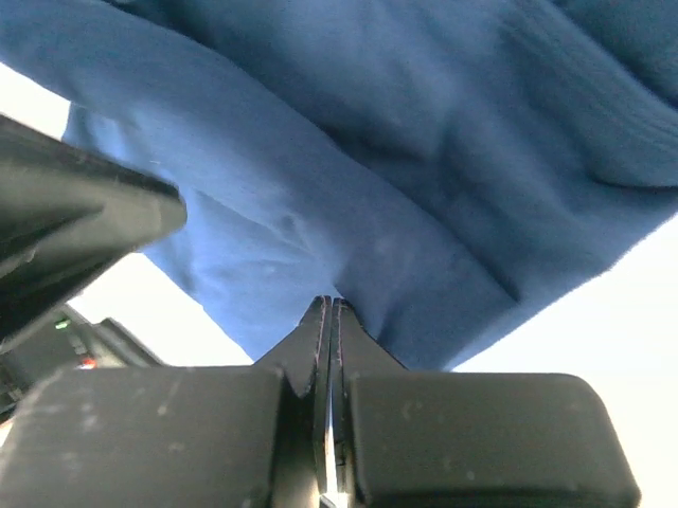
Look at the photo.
Measure the spot at (620, 184) to the spot at (232, 196), straight line. Use cm. Roughly is fine.
Answer: Approximately 12 cm
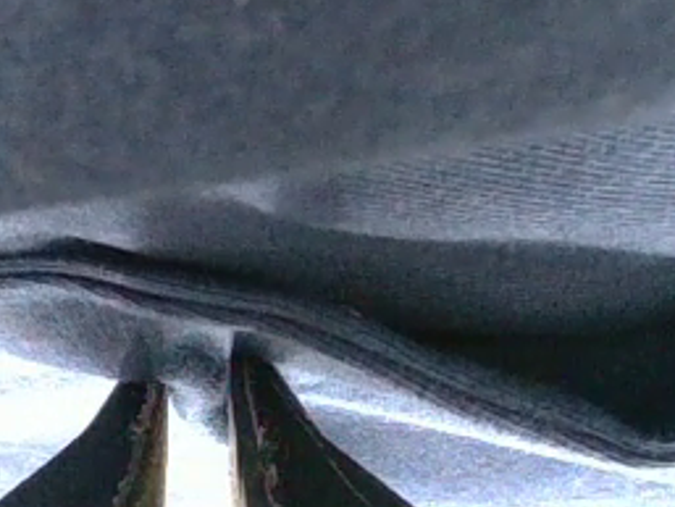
Measure the spot at (600, 379) to the spot at (376, 329), straight line. Use cm. Roughly is fine.
Answer: Approximately 2 cm
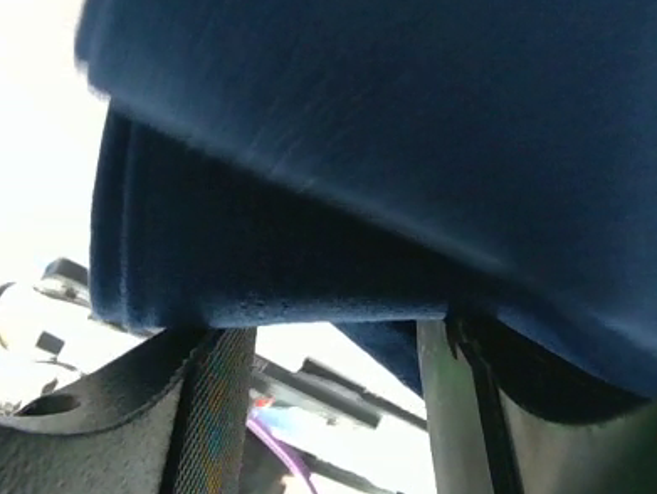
Measure the spot at (429, 54) to the spot at (325, 375), straight line. Use cm. Roughly is fine.
Answer: Approximately 29 cm
